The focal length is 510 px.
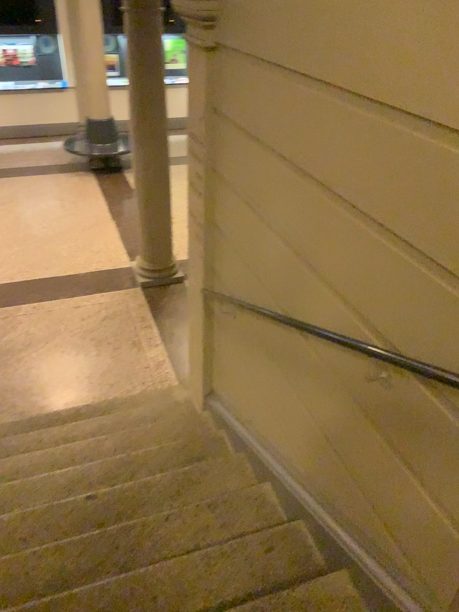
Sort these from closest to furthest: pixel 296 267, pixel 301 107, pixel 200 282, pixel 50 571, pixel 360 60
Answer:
pixel 360 60 < pixel 301 107 < pixel 296 267 < pixel 50 571 < pixel 200 282

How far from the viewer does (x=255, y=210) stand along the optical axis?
7.11 ft

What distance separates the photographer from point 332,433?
184 cm

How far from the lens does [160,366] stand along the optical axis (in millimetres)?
4754

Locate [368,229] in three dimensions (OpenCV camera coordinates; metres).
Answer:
(0.39, -0.20, 1.44)

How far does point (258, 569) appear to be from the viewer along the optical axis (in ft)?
6.61

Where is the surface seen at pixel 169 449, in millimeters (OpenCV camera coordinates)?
(-367, 937, 3178)

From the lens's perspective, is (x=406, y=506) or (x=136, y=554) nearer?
(x=406, y=506)

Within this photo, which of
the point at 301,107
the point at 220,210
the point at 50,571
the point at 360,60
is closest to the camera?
the point at 360,60

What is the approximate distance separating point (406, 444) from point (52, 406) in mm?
3325

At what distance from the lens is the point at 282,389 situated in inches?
87.3

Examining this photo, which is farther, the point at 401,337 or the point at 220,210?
the point at 220,210

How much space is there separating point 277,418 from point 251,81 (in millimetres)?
1447

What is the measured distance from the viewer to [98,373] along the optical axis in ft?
15.2

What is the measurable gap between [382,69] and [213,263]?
1.67 metres

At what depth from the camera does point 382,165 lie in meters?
1.32

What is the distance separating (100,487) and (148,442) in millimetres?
560

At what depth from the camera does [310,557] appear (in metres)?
2.04

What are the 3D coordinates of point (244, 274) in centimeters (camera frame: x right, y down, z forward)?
(7, -12, 242)

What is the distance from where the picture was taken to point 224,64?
2.25m

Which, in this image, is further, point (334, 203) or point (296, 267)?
point (296, 267)

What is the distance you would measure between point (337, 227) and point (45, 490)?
2.25 meters

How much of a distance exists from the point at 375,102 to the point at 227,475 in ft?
6.89
